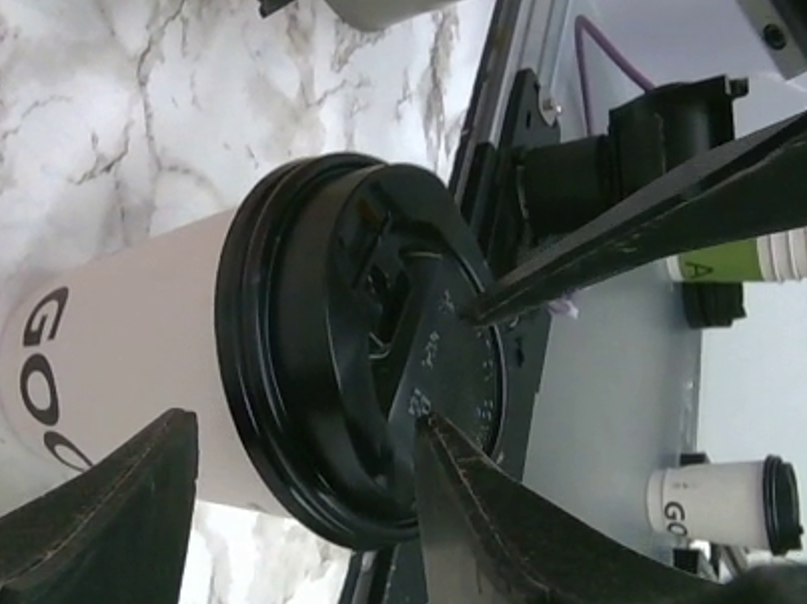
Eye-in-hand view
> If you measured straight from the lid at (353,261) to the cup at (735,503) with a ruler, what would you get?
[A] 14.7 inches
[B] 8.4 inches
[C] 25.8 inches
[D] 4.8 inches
[C]
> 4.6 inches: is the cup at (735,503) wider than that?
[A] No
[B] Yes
[A]
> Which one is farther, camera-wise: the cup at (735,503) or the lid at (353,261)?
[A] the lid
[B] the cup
[B]
